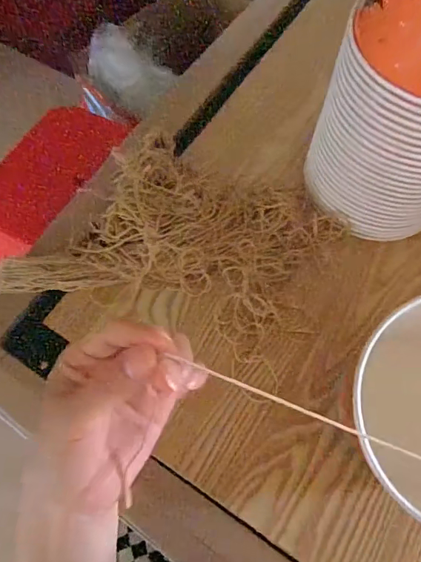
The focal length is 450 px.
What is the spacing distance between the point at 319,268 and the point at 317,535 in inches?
9.87

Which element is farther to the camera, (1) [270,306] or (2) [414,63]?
(1) [270,306]

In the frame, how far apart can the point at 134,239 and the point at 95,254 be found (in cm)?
4.5

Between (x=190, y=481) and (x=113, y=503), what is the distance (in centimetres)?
17.3

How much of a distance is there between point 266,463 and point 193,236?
234 millimetres

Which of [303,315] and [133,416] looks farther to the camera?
[303,315]

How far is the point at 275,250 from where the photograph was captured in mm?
481

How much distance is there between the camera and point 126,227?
484mm

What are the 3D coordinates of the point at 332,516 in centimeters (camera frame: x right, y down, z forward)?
(10.7, 20.7, 40.0)

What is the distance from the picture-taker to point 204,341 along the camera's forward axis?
1.514 ft

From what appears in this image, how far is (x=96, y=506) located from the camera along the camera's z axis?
0.241m

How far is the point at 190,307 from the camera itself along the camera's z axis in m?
0.473

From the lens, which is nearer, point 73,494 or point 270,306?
point 73,494

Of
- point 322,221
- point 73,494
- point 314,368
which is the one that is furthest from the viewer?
point 322,221

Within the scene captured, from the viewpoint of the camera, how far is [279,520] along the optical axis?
1.306 feet

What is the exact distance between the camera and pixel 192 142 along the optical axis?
0.558 m

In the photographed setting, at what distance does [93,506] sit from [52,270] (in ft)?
0.956

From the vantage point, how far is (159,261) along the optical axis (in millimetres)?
463

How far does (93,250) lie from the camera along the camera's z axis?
1.583ft

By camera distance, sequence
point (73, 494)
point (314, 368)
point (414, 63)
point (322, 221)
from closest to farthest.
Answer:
point (73, 494)
point (414, 63)
point (314, 368)
point (322, 221)

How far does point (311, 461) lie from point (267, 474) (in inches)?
1.67

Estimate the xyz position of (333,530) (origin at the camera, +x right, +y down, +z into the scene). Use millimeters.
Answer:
(107, 217, 395)

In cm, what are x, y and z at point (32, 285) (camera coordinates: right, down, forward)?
(-18.6, 0.4, 47.0)
